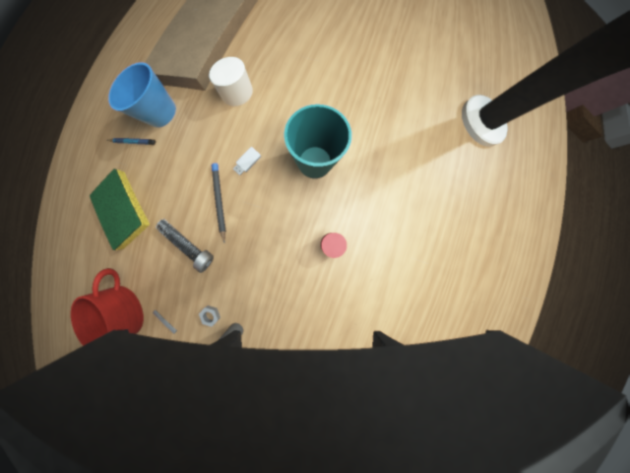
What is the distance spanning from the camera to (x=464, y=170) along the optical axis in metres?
0.36

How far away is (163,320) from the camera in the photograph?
1.142 feet

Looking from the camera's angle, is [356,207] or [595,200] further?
[595,200]

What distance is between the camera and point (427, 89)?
363mm

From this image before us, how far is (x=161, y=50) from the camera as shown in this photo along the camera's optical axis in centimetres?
30.9

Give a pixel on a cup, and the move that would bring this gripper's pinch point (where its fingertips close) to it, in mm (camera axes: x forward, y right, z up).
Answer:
(317,139), offset (200, 7, 178)

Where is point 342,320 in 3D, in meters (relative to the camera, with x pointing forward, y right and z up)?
(0.362, 0.038, -0.119)

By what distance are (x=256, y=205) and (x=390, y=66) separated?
12.15 inches

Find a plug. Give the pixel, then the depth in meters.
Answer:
(247,161), 0.346 meters

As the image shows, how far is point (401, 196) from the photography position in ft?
1.19

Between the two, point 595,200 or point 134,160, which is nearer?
point 134,160

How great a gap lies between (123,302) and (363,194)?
385mm

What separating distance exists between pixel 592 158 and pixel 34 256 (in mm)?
2906

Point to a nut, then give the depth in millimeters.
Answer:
[206, 319], 349 millimeters

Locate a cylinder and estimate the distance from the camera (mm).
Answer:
[334, 244], 323 mm

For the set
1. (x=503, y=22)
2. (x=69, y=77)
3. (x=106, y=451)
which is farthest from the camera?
(x=69, y=77)

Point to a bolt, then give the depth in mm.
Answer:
[185, 246], 332 mm

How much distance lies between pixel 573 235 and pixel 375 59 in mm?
1815

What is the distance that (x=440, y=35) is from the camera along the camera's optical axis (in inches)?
14.27

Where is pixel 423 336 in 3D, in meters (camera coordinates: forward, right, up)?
(0.366, 0.167, -0.153)

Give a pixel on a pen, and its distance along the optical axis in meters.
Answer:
[219, 200], 0.346 meters

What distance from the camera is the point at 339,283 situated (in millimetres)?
361

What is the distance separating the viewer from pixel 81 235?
0.35 meters
